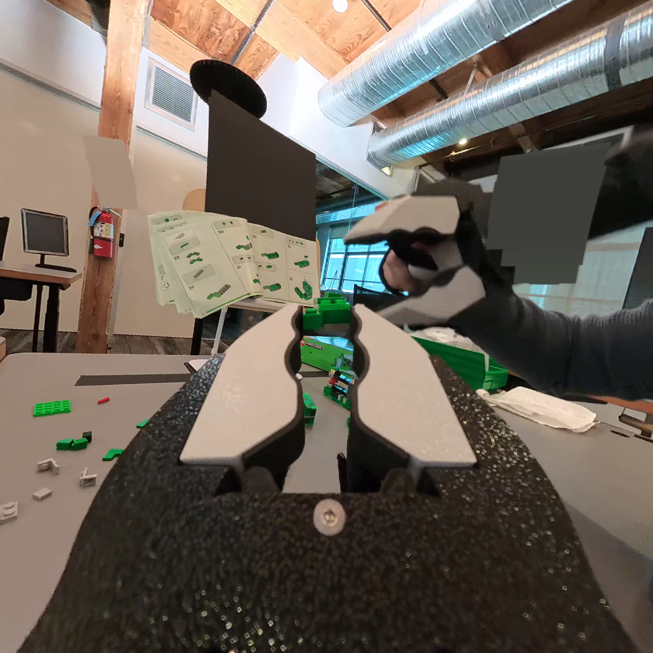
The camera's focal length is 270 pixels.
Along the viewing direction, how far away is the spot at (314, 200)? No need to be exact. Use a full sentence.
The depth of the spot at (314, 200) is 75 centimeters.
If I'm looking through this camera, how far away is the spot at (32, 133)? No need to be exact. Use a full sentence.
The spot at (32, 133) is at a depth of 259 centimeters.
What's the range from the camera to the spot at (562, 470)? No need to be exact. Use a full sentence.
The camera's distance to the spot at (562, 470) comes out to 43 centimeters.
